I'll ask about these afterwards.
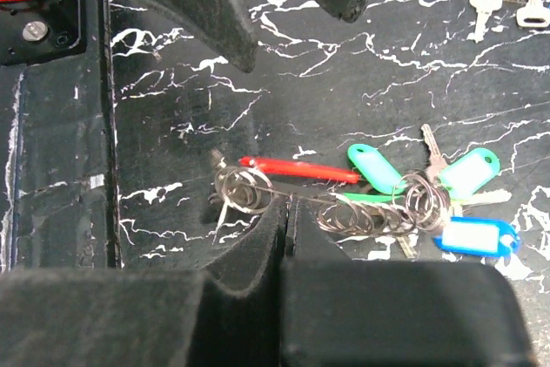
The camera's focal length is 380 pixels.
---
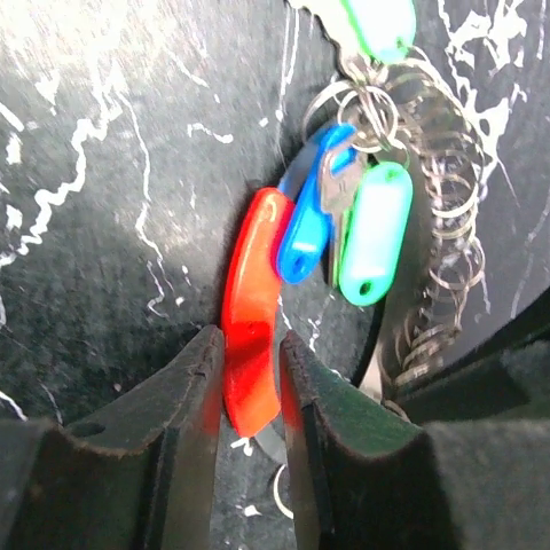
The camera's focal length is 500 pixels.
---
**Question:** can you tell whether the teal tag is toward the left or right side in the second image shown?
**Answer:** right

